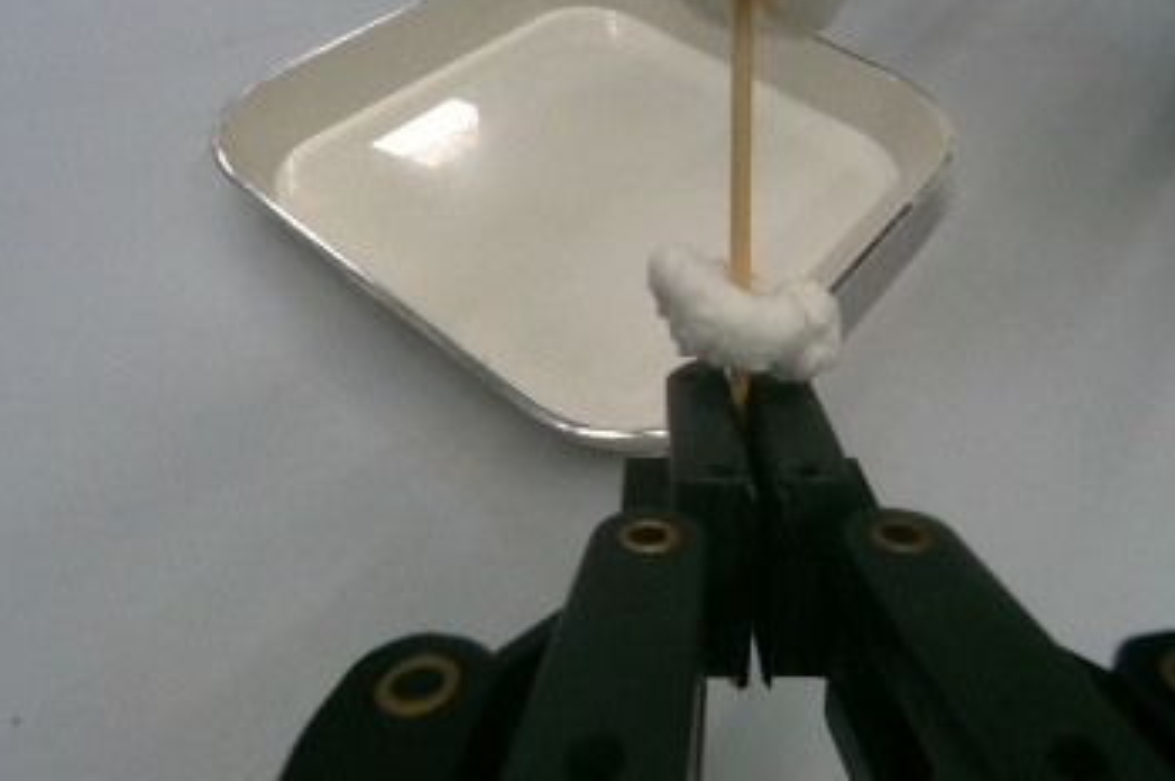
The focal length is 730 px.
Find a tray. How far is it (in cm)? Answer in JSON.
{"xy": [479, 149], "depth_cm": 20.3}
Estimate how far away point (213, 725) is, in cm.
11.9
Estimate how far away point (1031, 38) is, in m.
0.27
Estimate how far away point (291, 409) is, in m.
0.15
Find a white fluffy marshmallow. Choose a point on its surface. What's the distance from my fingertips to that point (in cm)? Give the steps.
Where the fingertips would meet: at (719, 426), depth ≈ 11.4 cm
White fluffy marshmallow: at (762, 331), depth ≈ 7.6 cm
Forward = object depth - fingertip depth = 7.6 - 11.4 = -3.8 cm
Right of the fingertips ≈ 0.1 cm
Down from the fingertips ≈ -1.2 cm
Straight-line distance = √(forward² + right² + down²) = √((-3.8)² + 0.1² + (-1.2)²) = 4.0 cm
